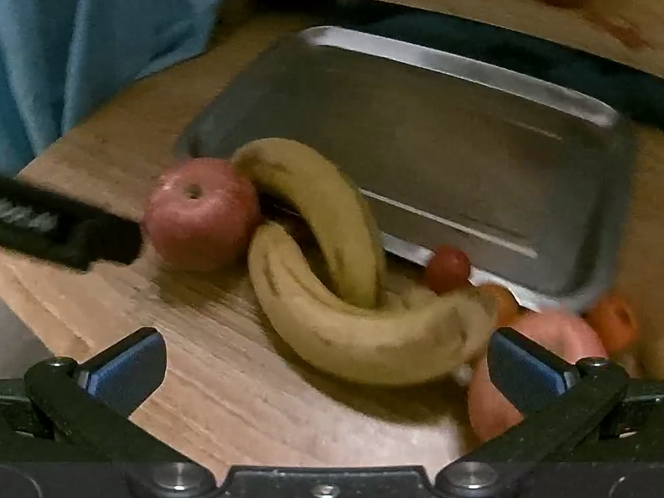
**If the fingers spread to 0.2 m, is the apple @ [200, 218] narrow enough for them?
A: Yes
B: No**
A

**in this photo, which way does the apple @ [200, 218] have to slide to end up at the metal tray @ [507, 166]: right or left?
A: left
B: right**
B

**Which way, up or down in the image, would the metal tray @ [507, 166] have to slide to end up at the tomato @ [448, 269]?
A: down
B: up**
A

**Does the tomato @ [448, 269] need moving right or left to be centred horizontally in the frame?
A: right
B: left**
B

